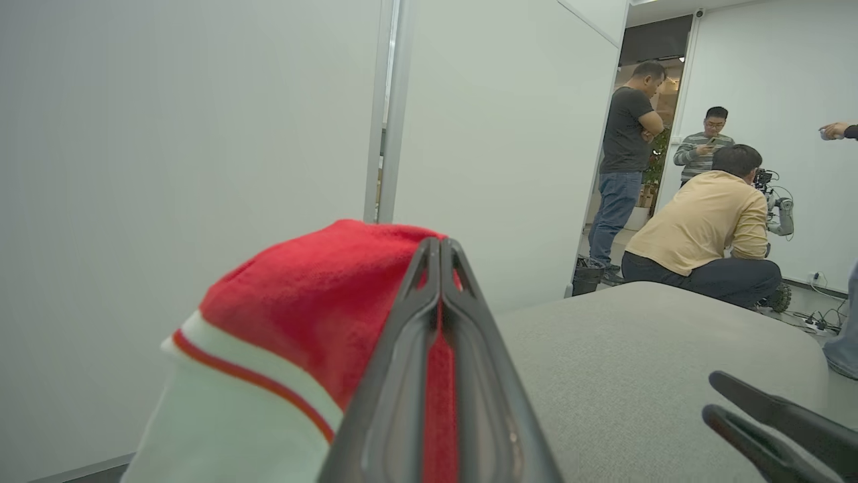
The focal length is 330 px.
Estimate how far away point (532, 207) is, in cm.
118.4
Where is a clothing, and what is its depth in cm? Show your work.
Position in the image: (710, 219)
Edges: (686, 183), (705, 264)
Size in the image = √((705 - 686)² + (264 - 183)²) = 83 px
Real size ≈ 44.2 cm
Depth = focal length × real size / size in the image = 330 × 44.2 / 83 = 175.7 cm
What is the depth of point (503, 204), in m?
1.08
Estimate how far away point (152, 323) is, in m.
0.56
